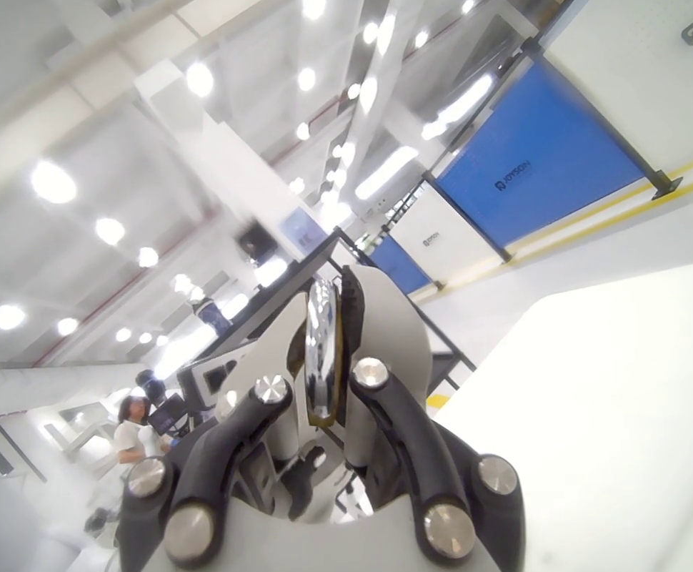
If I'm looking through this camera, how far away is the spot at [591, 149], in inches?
87.3

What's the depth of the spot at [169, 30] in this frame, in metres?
3.525

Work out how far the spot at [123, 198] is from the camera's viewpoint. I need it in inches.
186.6

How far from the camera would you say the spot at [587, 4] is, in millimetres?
1672

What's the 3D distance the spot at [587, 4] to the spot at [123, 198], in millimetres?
5346

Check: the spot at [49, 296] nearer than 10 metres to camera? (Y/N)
Y

